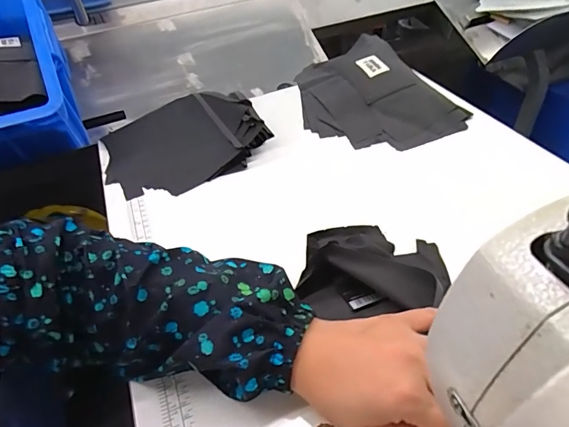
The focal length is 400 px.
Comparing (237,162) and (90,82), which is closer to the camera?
(237,162)

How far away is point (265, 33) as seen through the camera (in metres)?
0.889

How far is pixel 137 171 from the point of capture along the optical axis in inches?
21.31

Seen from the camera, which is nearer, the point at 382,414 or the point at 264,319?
the point at 382,414

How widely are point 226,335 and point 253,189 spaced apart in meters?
0.287

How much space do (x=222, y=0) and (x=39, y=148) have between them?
543mm

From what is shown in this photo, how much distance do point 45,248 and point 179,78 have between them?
586 millimetres

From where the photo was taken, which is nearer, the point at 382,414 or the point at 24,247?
the point at 382,414

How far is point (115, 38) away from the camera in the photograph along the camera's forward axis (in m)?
0.833

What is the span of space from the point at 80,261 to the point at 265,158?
0.294 metres

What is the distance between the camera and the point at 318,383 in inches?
10.67

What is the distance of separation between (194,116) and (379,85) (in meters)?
0.283

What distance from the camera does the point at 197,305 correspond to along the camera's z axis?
30.2cm

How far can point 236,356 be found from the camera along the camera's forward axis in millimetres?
277

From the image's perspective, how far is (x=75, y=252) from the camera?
1.042ft

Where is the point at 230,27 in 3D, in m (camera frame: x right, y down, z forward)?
(-0.117, -0.405, 0.868)

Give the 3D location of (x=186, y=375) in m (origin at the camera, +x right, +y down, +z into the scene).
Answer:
(-0.082, 0.134, 0.331)

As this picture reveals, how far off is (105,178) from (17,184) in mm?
176

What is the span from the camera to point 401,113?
0.576 metres

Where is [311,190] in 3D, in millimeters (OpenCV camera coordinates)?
(38, -32, 557)

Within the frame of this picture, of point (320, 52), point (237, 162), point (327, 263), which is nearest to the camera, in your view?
point (327, 263)

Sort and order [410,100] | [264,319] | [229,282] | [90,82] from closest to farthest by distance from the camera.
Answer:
[264,319]
[229,282]
[410,100]
[90,82]

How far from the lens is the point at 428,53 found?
165.3cm
